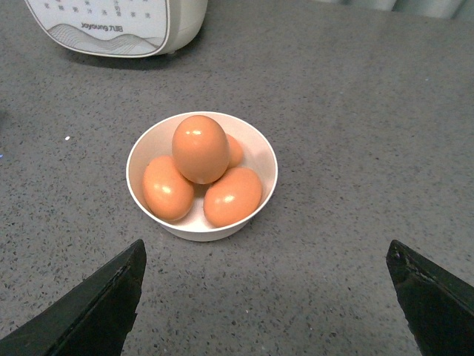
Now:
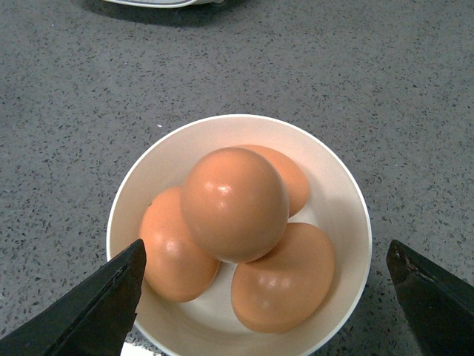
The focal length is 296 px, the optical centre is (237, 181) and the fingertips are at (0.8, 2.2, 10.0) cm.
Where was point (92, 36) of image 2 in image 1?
[80, 79]
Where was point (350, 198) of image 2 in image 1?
[266, 151]
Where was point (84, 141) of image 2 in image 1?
[87, 145]
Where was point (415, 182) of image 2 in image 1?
[309, 150]
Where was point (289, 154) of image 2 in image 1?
[229, 133]
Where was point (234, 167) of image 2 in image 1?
[200, 123]
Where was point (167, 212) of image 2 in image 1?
[160, 165]
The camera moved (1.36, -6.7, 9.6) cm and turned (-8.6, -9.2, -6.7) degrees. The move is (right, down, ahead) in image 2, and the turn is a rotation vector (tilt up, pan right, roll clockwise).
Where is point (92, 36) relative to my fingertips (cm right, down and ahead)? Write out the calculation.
Same point in image 1: (80, 79)
Lens distortion: small
Corrected for the turn = (80, 79) rotated by (8.6, 9.2, 6.7) degrees = (143, 20)
Parallax in x = 143 - 92 = 51 px
Pixels from centre = 143 - 237 = -94 px
Depth = (focal length * move right - pixels from centre * move ahead) / parallax = (296 * 1.36 - (-94) * 9.6) / 51 = (402.56 - (-902.4)) / 51 = 1304.96 / 51 = 25.6 cm
Right of the camera ~ -12.7 cm
Down from the camera ~ -12.7 cm
From the fingertips = (right, down, depth) - fingertips = (-12.7, -12.7, 25.6) - (0.8, 2.2, 10.0) = (-13.5, -14.9, 15.6) cm
Would the fingertips close on that exact spot? no
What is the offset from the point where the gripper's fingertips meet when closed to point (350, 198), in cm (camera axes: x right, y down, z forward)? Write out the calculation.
Same point in image 1: (266, 151)
Lens distortion: small
Corrected for the turn = (266, 151) rotated by (8.6, 9.2, 6.7) degrees = (323, 110)
Parallax in y = 110 - 198 = -88 px
Pixels from centre = 110 - 181 = -71 px
Depth = (focal length * move down - pixels from centre * move ahead) / parallax = (296 * (-6.7) - (-71) * 9.6) / (-88) = (-1983.2 - (-681.6)) / (-88) = -1301.6 / (-88) = 14.8 cm
Right of the camera = (x - centre x) * depth / focal length = (350 - 237) * 14.8 / 296 = 5.7 cm
Down from the camera = (y - centre y) * depth / focal length = (198 - 181) * 14.8 / 296 = 0.9 cm
From the fingertips = (right, down, depth) - fingertips = (5.7, 0.9, 14.8) - (0.8, 2.2, 10.0) = (4.9, -1.3, 4.8) cm
Would the fingertips close on that exact spot? no
